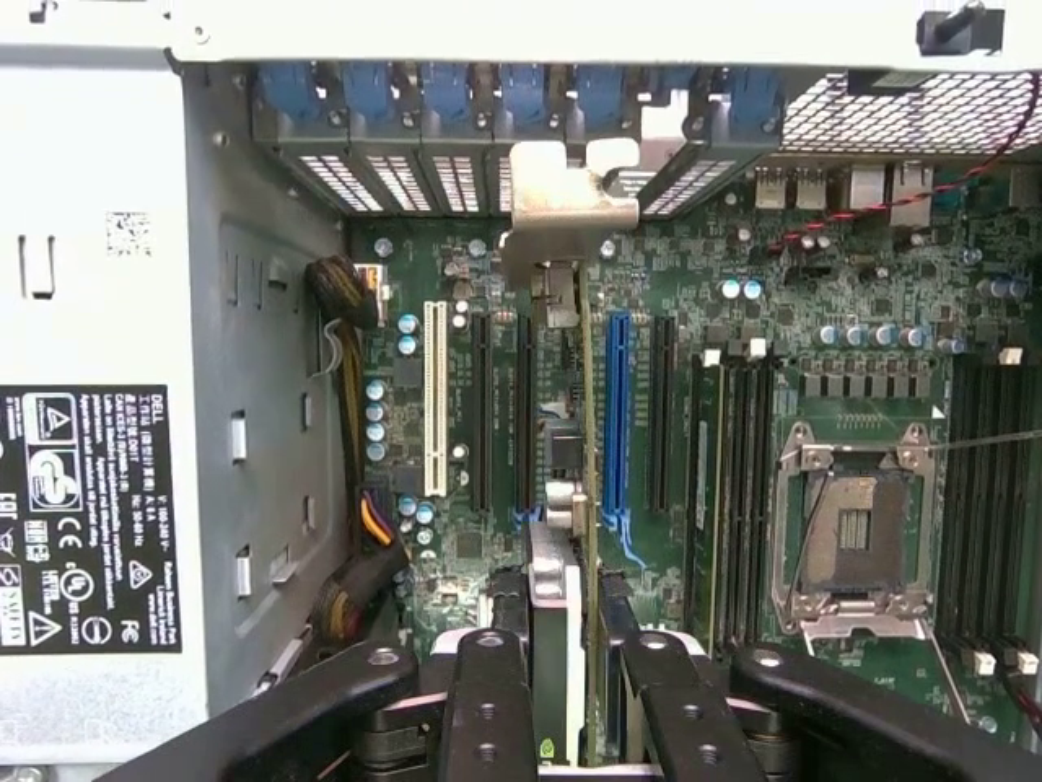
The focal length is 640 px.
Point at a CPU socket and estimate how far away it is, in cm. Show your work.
Position in the image: (852, 500)
Endpoints: (851, 633), (854, 444)
Size in pixels = √((854 - 851)² + (633 - 444)²) = 189 px
Physical size ≈ 8.8 cm
Depth = focal length · physical size / size in pixels = 640 · 8.8 / 189 = 29.8 cm
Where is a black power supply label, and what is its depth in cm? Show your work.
Position in the image: (88, 553)
Endpoints: (91, 386), (91, 652)
Size in pixels = 652 - 386 = 266 px
Physical size ≈ 6.4 cm
Depth = focal length · physical size / size in pixels = 640 · 6.4 / 266 = 15.4 cm
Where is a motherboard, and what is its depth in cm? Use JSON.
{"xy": [793, 362], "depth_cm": 29.5}
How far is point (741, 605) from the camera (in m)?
0.302
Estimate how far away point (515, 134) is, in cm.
18.0
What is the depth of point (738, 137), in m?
0.181
